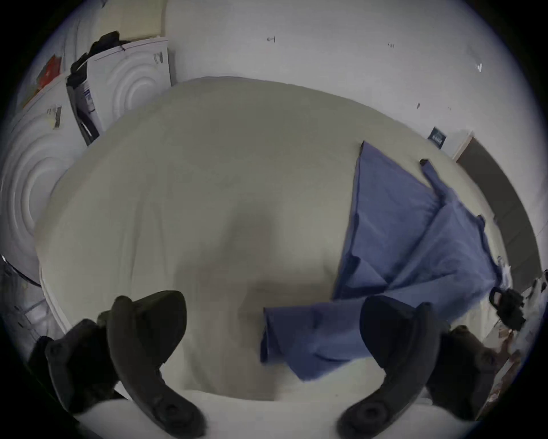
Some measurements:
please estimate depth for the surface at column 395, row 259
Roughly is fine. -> I'd estimate 6 inches.
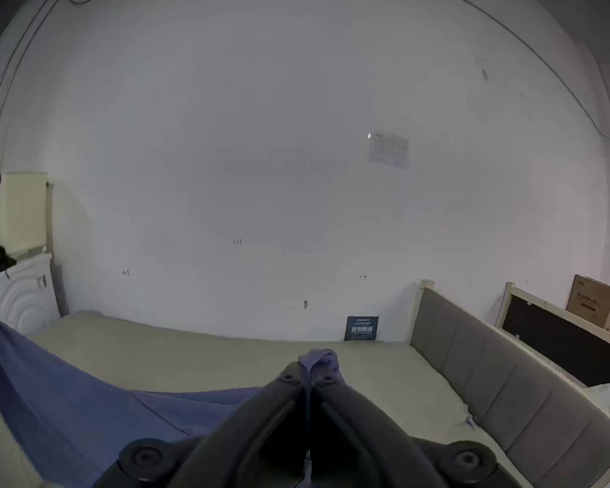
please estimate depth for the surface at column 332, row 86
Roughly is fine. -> I'd estimate 38 inches.
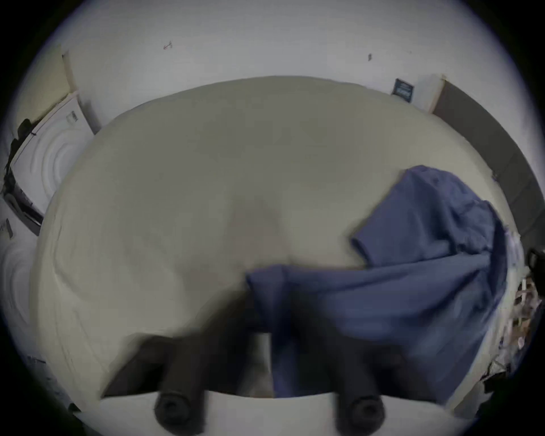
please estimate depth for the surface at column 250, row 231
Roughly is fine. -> I'd estimate 5 inches.
